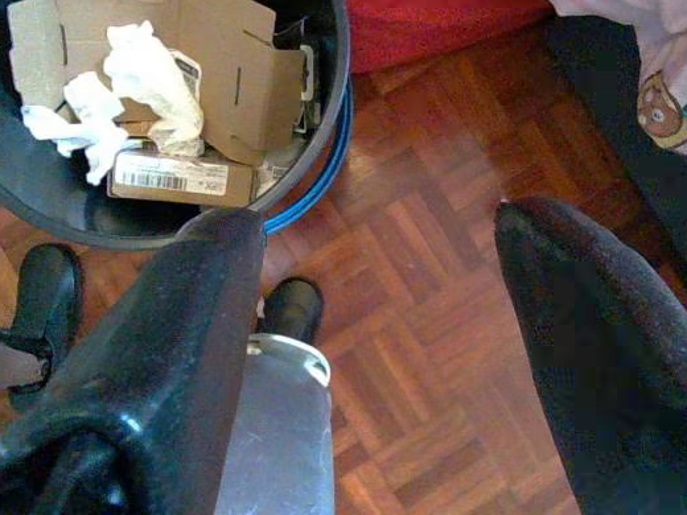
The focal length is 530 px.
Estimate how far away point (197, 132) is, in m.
0.504
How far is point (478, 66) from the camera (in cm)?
65.9
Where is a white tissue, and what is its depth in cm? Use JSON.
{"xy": [142, 69], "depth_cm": 48.7}
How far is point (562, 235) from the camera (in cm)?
7.9
